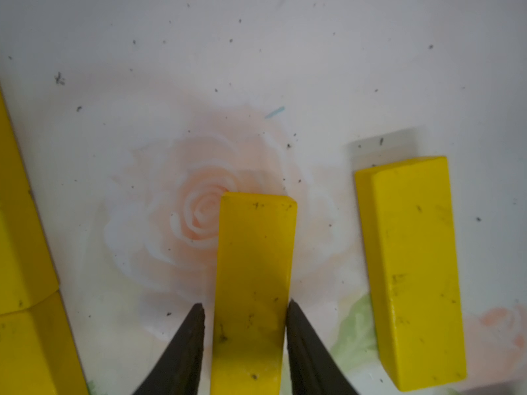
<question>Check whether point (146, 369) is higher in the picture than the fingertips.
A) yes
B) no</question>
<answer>B)</answer>
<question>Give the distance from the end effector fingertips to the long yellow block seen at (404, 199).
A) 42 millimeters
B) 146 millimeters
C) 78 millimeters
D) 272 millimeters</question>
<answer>C)</answer>
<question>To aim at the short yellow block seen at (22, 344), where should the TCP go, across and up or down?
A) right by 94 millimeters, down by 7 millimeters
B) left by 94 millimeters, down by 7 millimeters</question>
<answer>B)</answer>
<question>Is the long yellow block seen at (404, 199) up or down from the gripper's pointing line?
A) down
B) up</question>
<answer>B)</answer>
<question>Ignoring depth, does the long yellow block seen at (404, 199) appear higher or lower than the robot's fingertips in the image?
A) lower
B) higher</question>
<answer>B)</answer>
